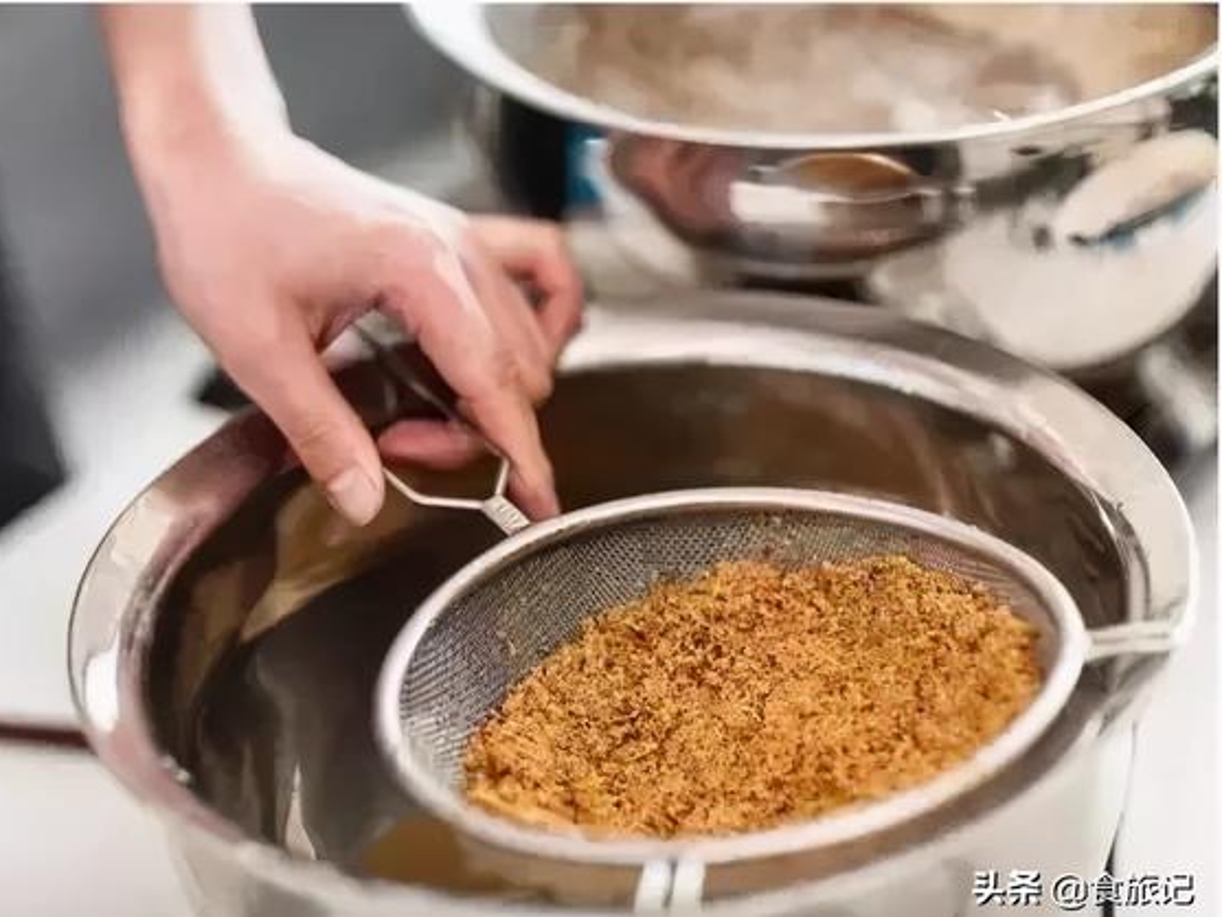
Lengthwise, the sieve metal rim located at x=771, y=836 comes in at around 20 cm.
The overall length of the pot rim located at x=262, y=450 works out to 33 cm.
